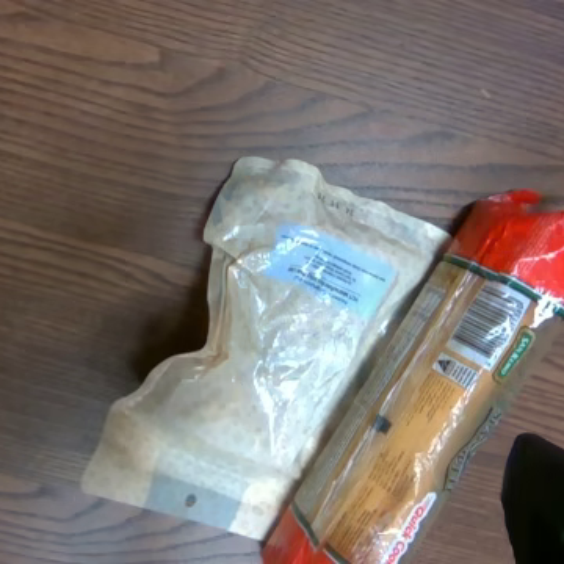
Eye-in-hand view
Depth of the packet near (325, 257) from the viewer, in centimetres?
29 centimetres.
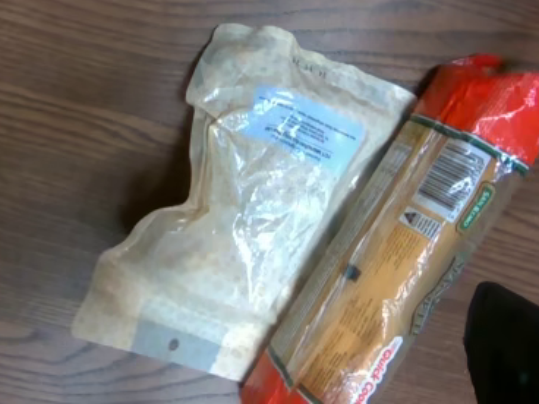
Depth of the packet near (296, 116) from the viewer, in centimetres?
29 centimetres.
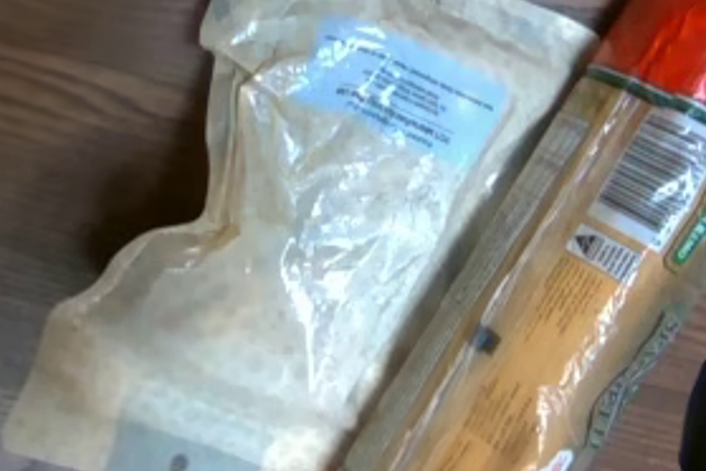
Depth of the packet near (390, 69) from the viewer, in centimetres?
29 centimetres.
